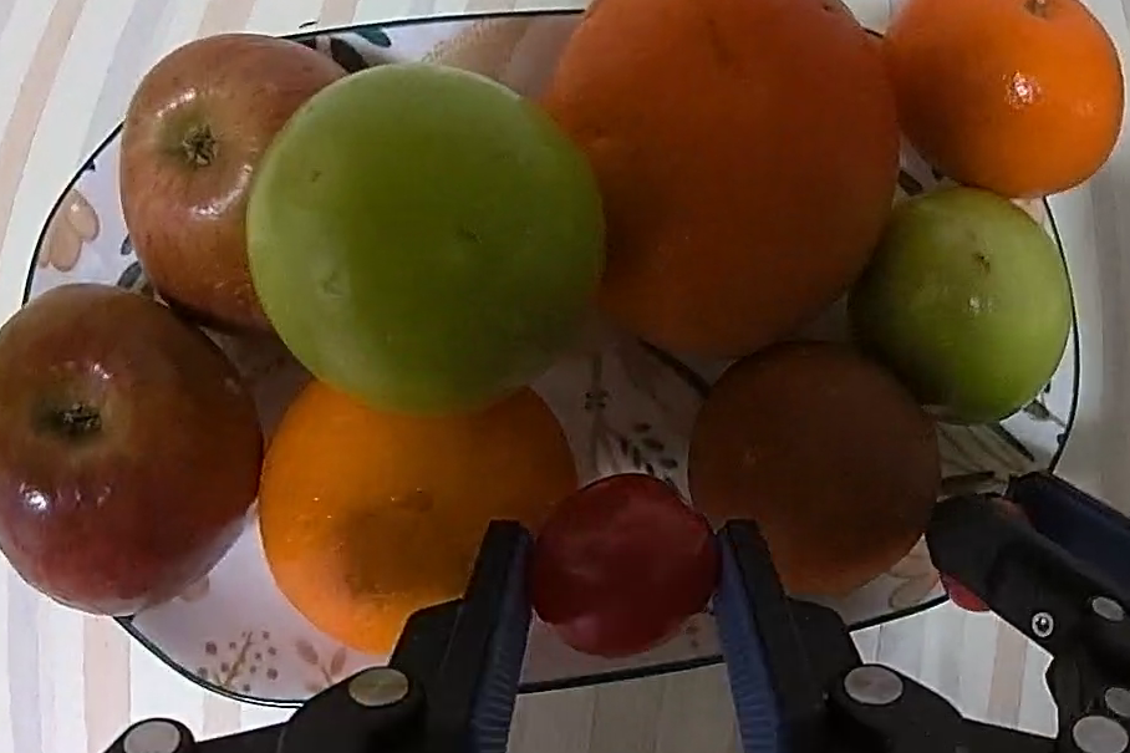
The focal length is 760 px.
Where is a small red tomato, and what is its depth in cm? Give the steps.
Position in the image: (627, 561)
Endpoints: (556, 630), (685, 502)
Span in pixels = sqrt((685 - 556)^2 + (630 - 502)^2) = 182 px
Actual span ≈ 2.9 cm
Distance = focal length * actual span / span in pixels = 760 * 2.9 / 182 = 12.1 cm
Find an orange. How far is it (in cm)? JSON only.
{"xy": [1008, 79], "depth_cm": 14.6}
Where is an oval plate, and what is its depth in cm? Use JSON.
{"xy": [621, 398], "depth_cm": 18.8}
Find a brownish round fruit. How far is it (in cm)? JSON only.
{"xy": [808, 443], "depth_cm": 14.2}
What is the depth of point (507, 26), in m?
0.18
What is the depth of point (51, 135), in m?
0.18
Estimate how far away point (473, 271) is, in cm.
10.0
